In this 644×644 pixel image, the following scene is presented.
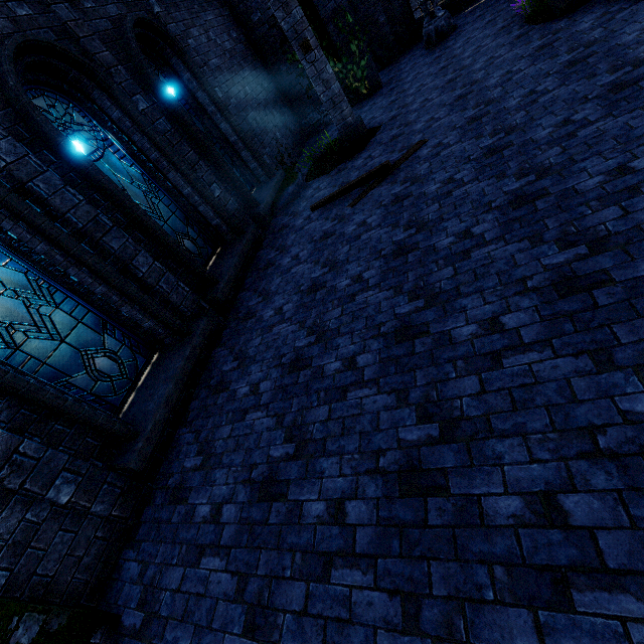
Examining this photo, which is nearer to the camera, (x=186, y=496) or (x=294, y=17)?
(x=186, y=496)

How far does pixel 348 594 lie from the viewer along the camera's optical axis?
225 centimetres

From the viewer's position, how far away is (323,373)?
3816 millimetres

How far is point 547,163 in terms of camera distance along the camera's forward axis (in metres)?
3.92

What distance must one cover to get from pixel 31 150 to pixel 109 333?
2.61 metres

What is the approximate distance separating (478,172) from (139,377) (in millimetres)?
5926

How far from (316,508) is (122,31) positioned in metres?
8.80

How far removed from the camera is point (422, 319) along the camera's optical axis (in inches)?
137

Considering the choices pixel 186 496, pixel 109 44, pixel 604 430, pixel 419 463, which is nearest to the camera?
pixel 604 430

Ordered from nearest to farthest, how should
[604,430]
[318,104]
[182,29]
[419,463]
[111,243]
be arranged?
[604,430] → [419,463] → [111,243] → [182,29] → [318,104]

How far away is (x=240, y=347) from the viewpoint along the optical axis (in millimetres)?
5340

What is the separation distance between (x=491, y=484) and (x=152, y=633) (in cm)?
328

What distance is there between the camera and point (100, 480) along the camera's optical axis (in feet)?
12.5

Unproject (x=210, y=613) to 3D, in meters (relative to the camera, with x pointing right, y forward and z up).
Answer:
(-0.94, 2.73, -2.47)

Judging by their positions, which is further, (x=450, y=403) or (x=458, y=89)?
(x=458, y=89)

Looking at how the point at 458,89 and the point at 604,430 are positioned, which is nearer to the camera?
the point at 604,430

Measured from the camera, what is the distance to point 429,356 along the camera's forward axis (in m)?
3.12

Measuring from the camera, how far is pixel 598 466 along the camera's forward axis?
6.37ft

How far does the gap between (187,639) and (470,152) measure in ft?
22.5

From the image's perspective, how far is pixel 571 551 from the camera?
1783 mm

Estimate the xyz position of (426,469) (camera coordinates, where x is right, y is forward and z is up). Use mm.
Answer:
(804, 2486, -1138)

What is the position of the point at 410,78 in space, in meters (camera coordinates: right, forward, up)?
(2.74, 10.03, 7.57)

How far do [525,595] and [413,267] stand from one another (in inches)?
127
